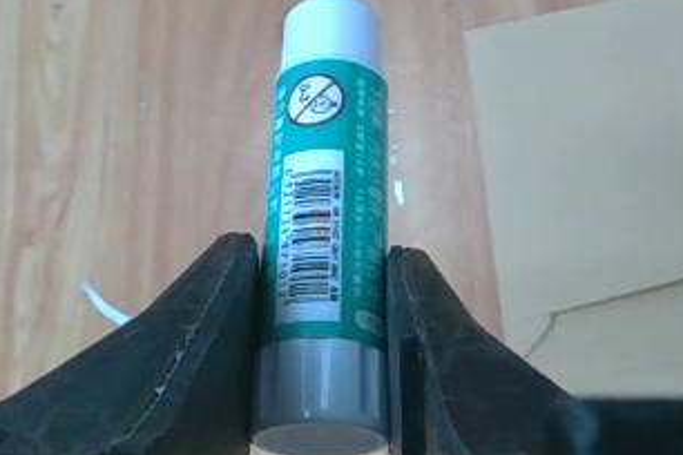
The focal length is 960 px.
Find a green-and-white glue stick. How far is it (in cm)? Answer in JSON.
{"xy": [320, 407], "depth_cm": 12.4}
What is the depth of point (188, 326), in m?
0.11
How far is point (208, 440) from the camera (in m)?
0.10
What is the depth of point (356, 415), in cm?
12.5
